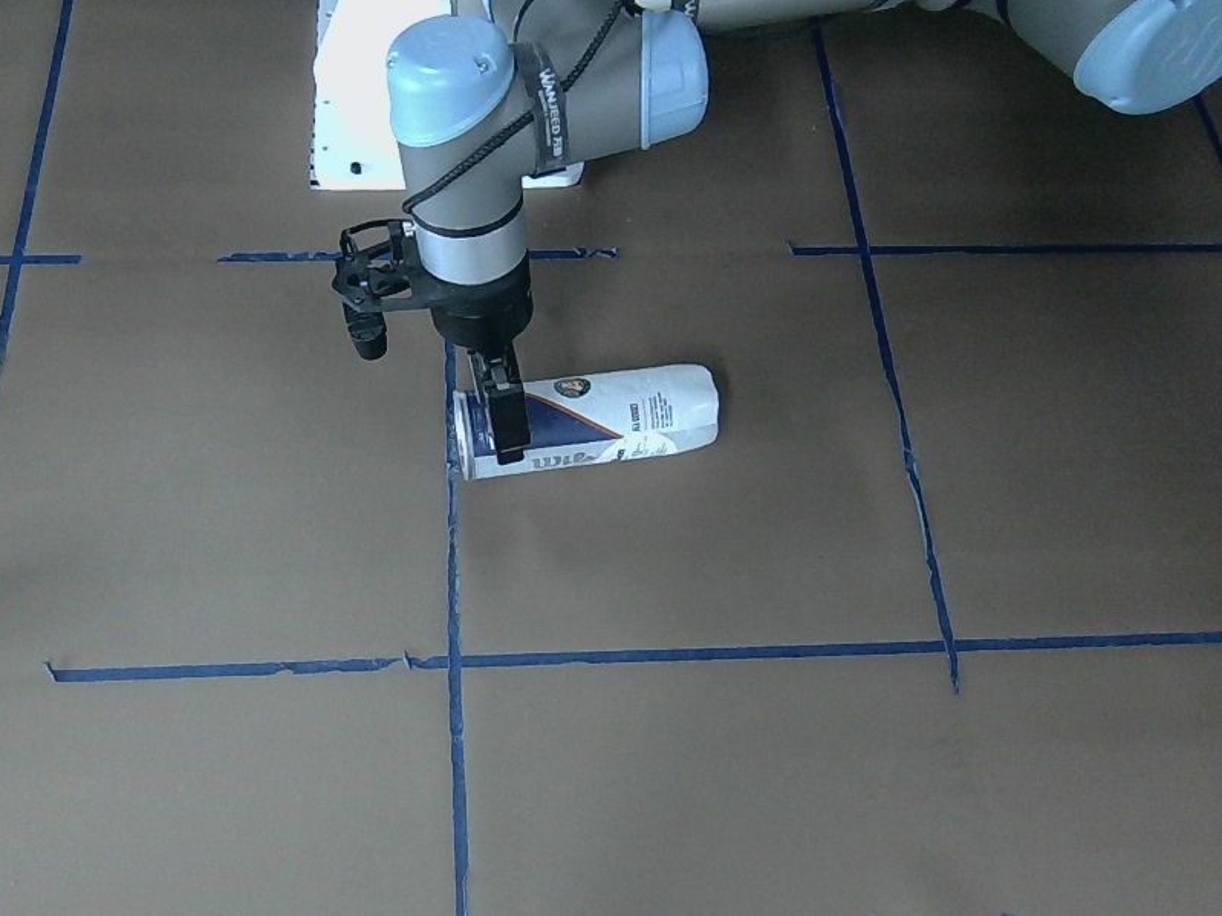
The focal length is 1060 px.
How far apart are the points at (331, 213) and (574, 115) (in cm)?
43.9
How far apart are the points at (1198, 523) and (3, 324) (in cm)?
106.5
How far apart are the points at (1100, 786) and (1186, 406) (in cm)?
38.3
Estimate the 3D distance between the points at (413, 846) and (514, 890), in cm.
8.1
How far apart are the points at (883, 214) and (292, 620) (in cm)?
68.7
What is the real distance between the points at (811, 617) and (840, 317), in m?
0.31
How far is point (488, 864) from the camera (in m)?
0.77
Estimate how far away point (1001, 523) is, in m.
0.91
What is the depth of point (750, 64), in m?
1.12
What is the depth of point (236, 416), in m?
0.92
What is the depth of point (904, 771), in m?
0.81
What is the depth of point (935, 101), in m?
1.11
